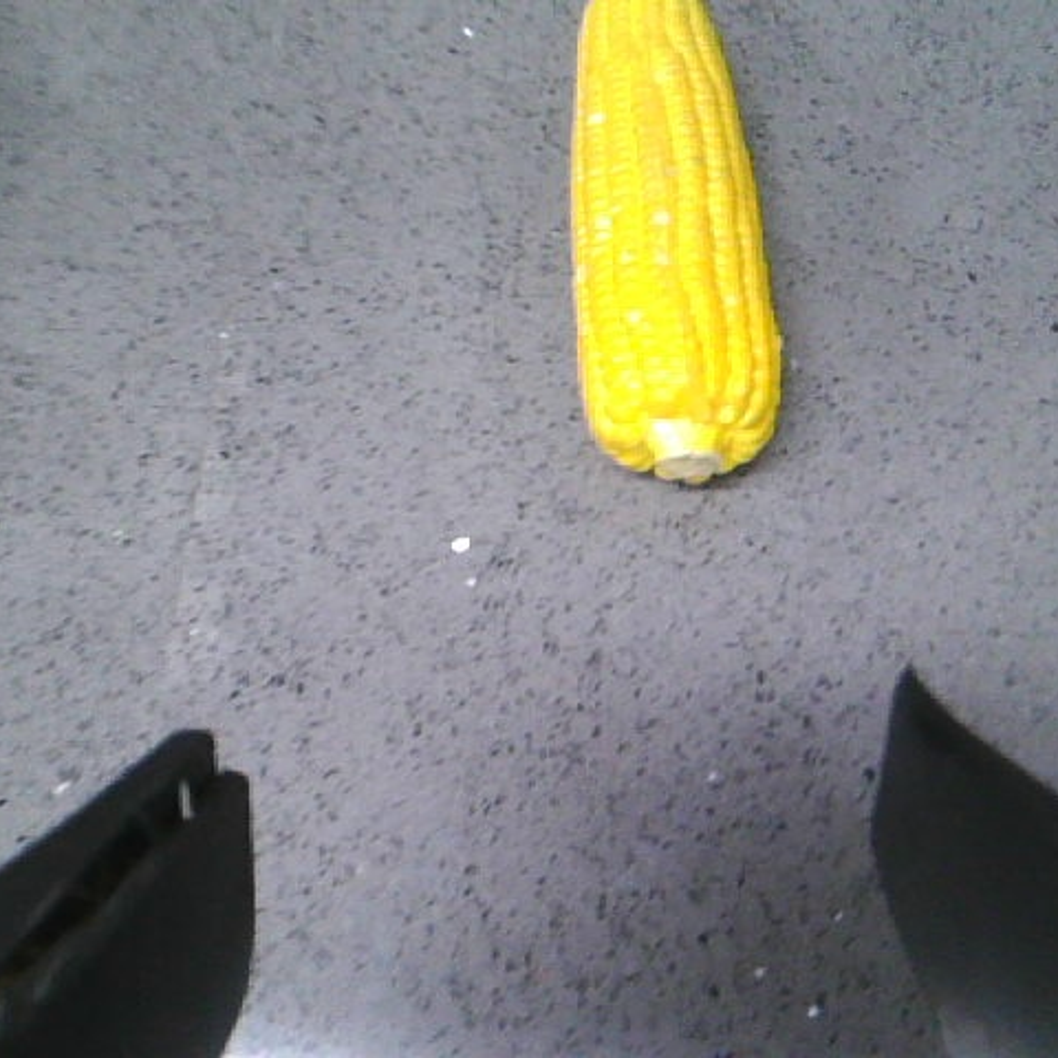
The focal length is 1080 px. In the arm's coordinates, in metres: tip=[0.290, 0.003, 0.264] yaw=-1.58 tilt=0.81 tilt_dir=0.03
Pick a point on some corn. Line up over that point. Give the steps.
Corn: at (677, 320)
Where the gripper would land: (590, 924)
Gap right in the picture ~ 0.027 m
Gap up in the picture ~ 0.130 m
Picture right, in the arm's axes = (cos(yaw), sin(yaw)) = (cos(-1.58), sin(-1.58)) = (-0.009, -1.000)
Picture up, in the arm's axes = (-sin(yaw), cos(yaw)) = (1.000, -0.009)
Move = gap right * picture right + gap up * picture up = 0.027 * (-0.009, -1.000) + 0.130 * (1.000, -0.009) = (0.130, -0.028) m
Goal = tip + move = (0.290, 0.003) + (0.130, -0.028) = (0.420, -0.025) m
Distance to move = sqrt(0.130**2 + (-0.028)**2) = 0.133 m
Lined up already (within 0.02 m)? 0.133 >= 0.02, so no
